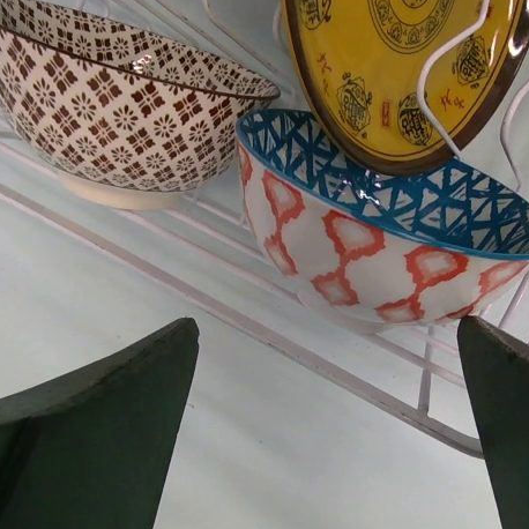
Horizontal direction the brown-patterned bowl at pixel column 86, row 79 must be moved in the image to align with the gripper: right.
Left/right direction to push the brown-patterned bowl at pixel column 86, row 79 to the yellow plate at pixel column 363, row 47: right.
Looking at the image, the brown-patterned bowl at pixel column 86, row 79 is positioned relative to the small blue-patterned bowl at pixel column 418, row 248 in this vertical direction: up.
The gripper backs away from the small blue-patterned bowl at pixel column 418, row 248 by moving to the left.
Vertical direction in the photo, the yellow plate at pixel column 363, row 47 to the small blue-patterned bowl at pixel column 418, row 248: down.
